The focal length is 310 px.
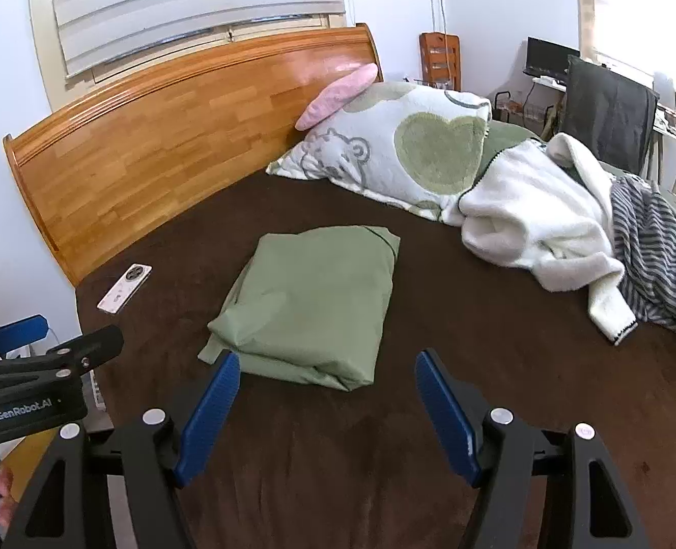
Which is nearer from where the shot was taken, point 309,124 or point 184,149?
point 184,149

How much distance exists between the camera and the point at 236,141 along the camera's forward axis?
0.916m

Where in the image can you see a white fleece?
(541,218)

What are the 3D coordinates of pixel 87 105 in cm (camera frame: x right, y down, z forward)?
(-65.3, -44.6, 53.1)

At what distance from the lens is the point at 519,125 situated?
1604mm

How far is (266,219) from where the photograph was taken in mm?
792

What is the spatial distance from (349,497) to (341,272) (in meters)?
0.356

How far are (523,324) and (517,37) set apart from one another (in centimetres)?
205.9

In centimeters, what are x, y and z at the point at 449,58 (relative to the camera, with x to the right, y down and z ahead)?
(78.7, -148.9, 169.5)

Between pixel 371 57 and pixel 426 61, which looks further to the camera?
pixel 426 61

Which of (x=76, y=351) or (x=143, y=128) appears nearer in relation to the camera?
(x=76, y=351)

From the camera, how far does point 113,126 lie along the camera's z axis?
612 millimetres

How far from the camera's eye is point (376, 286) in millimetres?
518

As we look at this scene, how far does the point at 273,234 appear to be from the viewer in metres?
0.590

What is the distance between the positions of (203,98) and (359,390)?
89.3 cm

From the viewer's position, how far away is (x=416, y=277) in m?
0.602

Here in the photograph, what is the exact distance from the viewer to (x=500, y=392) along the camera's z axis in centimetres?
40.6

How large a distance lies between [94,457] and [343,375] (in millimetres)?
380

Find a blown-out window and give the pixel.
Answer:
(645, 9)
